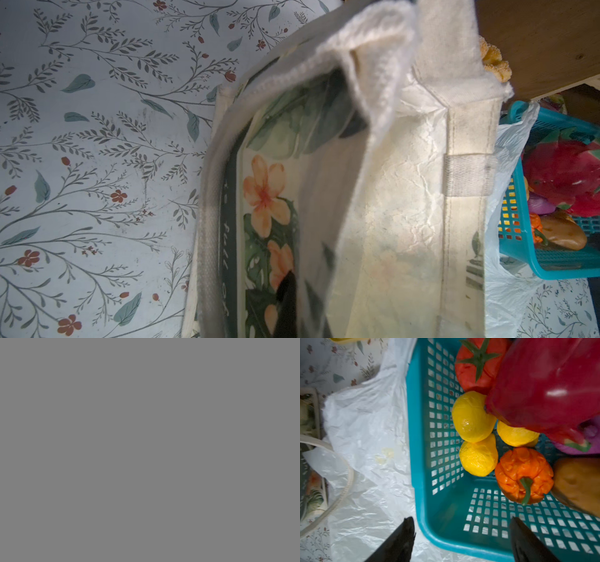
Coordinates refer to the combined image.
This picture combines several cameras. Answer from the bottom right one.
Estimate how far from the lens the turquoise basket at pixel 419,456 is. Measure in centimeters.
approx. 14.0 centimeters

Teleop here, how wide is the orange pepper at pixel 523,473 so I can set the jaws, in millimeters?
approx. 64 millimeters

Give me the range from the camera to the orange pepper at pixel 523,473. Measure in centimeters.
approx. 15.7 centimeters

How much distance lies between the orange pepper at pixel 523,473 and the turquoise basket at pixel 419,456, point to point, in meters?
approx. 0.119 meters

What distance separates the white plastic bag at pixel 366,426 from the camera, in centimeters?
approx. 16.3 centimeters

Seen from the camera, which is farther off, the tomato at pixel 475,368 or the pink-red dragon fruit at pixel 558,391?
the tomato

